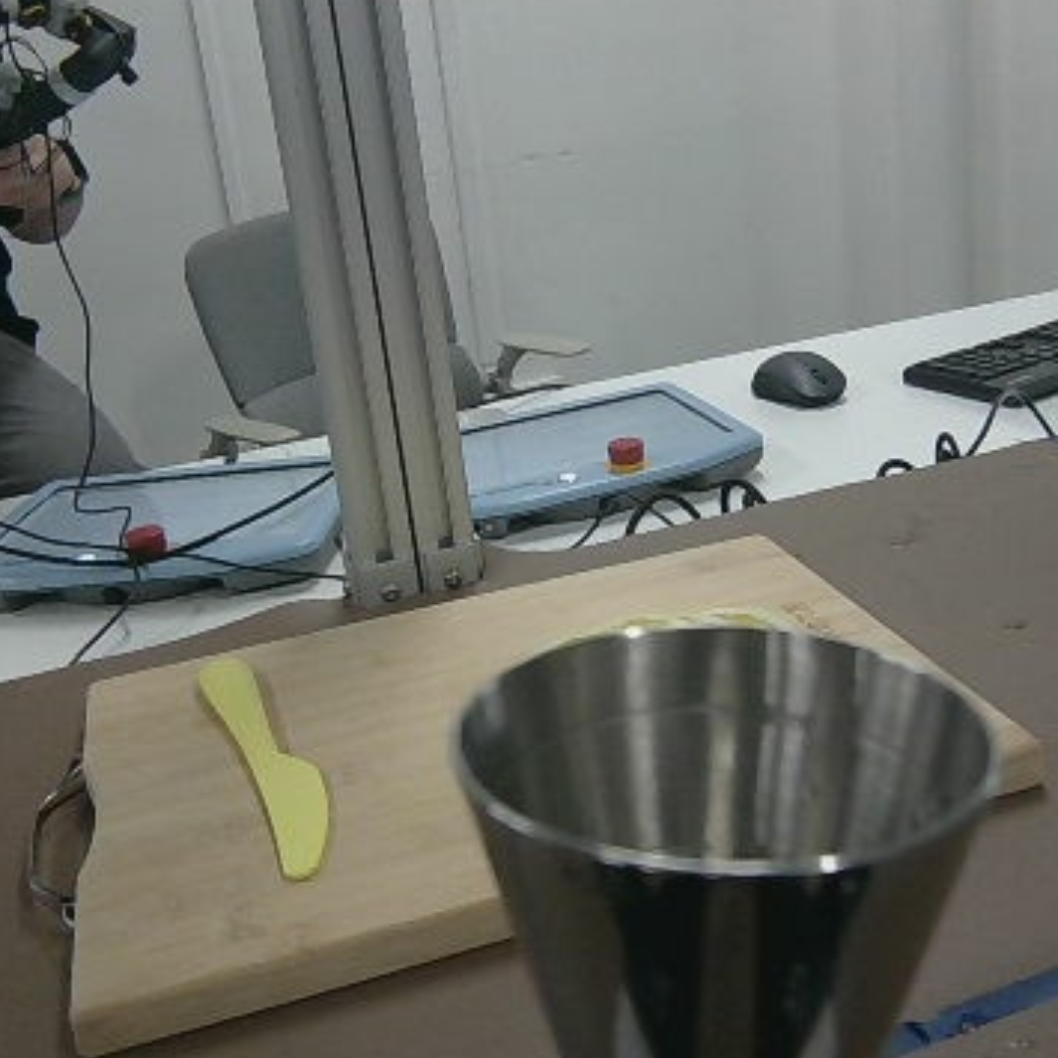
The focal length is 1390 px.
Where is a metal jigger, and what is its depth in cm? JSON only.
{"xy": [728, 812], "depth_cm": 20.4}
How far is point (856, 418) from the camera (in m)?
1.27
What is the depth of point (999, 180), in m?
2.57
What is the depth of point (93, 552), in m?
1.03
